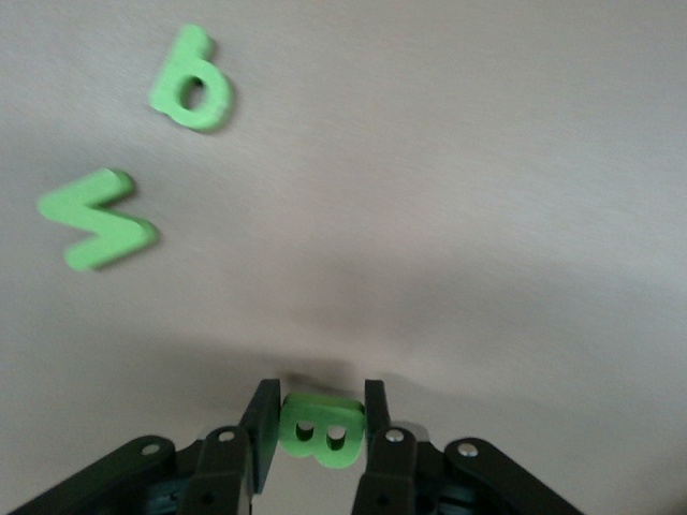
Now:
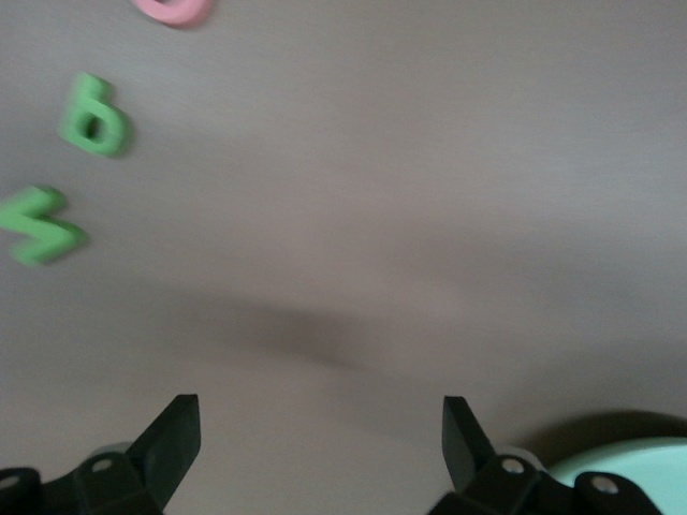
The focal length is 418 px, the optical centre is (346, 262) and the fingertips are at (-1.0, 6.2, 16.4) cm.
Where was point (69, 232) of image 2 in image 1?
[143, 228]
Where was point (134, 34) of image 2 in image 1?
out of view
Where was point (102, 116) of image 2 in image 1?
[207, 79]
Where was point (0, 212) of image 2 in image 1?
[58, 203]
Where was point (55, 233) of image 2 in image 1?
[125, 229]
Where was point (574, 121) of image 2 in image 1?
out of view
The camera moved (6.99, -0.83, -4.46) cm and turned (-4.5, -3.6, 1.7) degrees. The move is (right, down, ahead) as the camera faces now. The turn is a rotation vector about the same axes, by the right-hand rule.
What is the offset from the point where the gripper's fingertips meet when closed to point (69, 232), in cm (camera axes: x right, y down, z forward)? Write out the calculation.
Match in image 1: (143, 228)
Lens distortion: small
Corrected for the turn = (143, 228) rotated by (4.5, 3.6, -1.7) degrees = (172, 202)
Parallax in x = 172 - 69 = 103 px
Pixels from centre = 172 - 346 = -174 px
Depth = (focal length × move right - pixels from centre × move ahead) / parallax = (418 × 6.99 - (-174) × (-4.46)) / 103 = (2921.82 - 776.04) / 103 = 2145.78 / 103 = 20.8 cm
Right of the camera ≈ -14.0 cm
Down from the camera ≈ -1.5 cm
Offset = (right, down, depth) - fingertips = (-14.0, -1.5, 20.8) - (-1.0, 6.2, 16.4) = (-13.0, -7.7, 4.4) cm
Would the fingertips close on that exact spot? no
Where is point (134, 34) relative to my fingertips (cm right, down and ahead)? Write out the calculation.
Match in image 1: out of view, so can't triangulate
Estimated depth ≈ 18.9 cm
Right of the camera = (x - centre x) × depth / focal length = (134 - 346) × 18.9 / 418 = -9.6 cm
Down from the camera = (y - centre y) × depth / focal length = (34 - 262) × 18.9 / 418 = -10.3 cm
Offset = (right, down, depth) - fingertips = (-9.6, -10.3, 18.9) - (-1.0, 6.2, 16.4) = (-8.6, -16.5, 2.5) cm
Would the fingertips close on that exact spot? no
